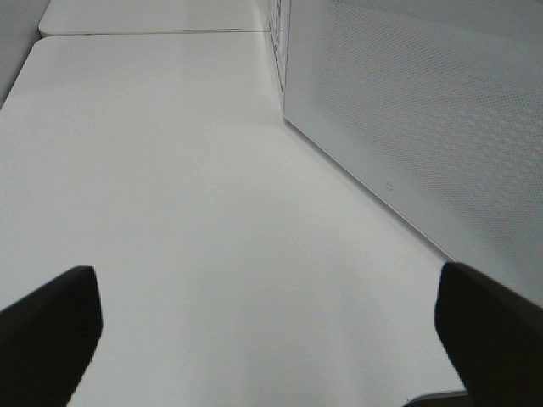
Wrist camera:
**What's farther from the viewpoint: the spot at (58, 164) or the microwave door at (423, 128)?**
The spot at (58, 164).

